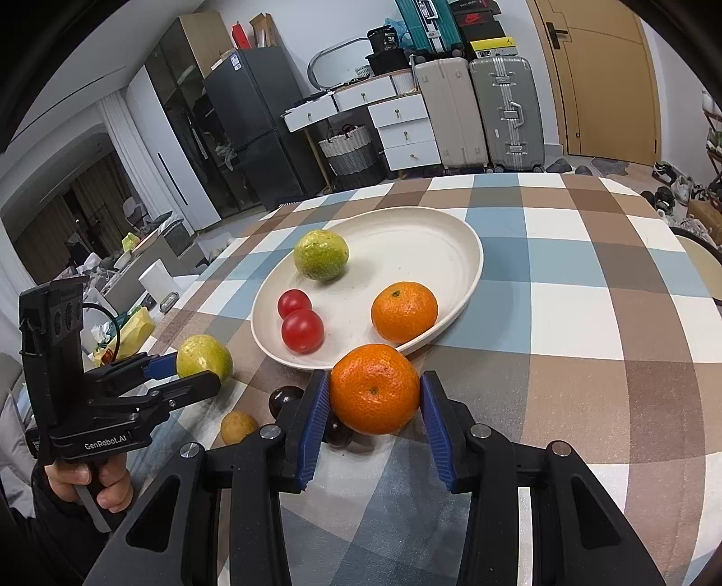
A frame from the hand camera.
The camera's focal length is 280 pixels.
distance camera to the spot at pixel x=485, y=119: 1235mm.
nearer of the spot at pixel x=432, y=478 and the spot at pixel x=236, y=277: The spot at pixel x=432, y=478.
deeper object, the spot at pixel x=580, y=310 vs the spot at pixel x=205, y=356: The spot at pixel x=205, y=356.
the spot at pixel x=476, y=309 range from camera: 188mm.
depth at the spot at pixel x=479, y=249: 187mm.
